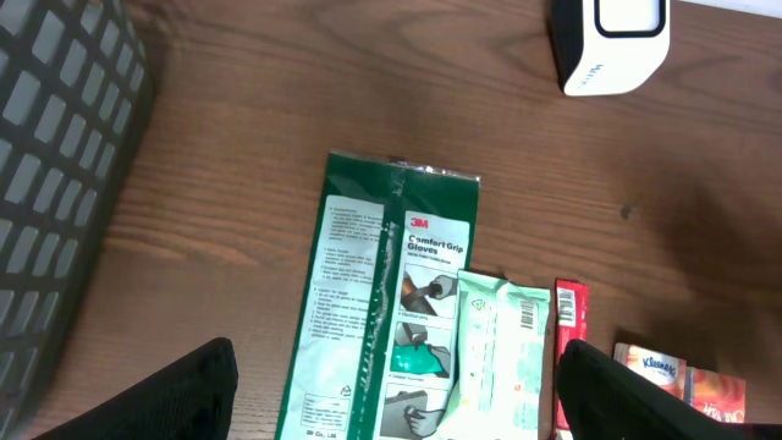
> Give the lateral move that would center the gripper on the red packet at (715,395).
26.3 centimeters to the right
> Left of the end effector or right of it, where's the orange box at (661,367)?
right
> Robot, how far forward along the approach axis is the orange box at (661,367) from your fingertips?
16.8 centimeters
> How far should the end effector advance along its axis to be level with the red packet at (715,395)?
15.5 centimeters
